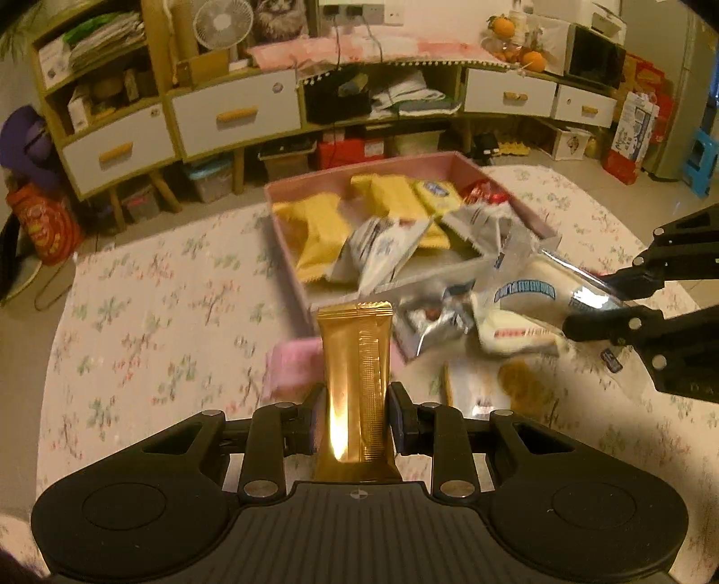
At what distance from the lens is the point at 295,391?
22.6cm

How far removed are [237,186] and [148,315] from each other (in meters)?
0.86

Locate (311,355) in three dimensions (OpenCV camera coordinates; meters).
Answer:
(-0.035, 0.032, 0.233)

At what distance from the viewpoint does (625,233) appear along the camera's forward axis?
37.4 centimetres

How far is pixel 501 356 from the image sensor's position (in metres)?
0.25

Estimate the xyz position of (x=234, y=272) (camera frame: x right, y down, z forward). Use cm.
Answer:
(-13.0, -3.8, 32.8)

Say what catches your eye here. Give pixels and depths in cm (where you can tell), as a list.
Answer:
- pink box [287, 233]
- flowered tabletop [157, 314]: 29.5 cm
- gold packet [355, 359]: 16.4 cm

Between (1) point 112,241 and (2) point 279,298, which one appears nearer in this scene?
(2) point 279,298

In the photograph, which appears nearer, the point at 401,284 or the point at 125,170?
the point at 401,284

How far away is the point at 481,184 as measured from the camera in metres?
0.36

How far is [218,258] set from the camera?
34.4 centimetres

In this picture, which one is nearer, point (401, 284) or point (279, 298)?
point (401, 284)

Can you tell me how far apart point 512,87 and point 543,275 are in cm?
121.8

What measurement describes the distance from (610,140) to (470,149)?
890 mm

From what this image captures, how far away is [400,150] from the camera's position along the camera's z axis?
1.10 meters

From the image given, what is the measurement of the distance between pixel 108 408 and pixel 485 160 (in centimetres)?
122.0

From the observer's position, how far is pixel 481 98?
968 mm

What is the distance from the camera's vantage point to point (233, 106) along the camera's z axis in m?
0.79
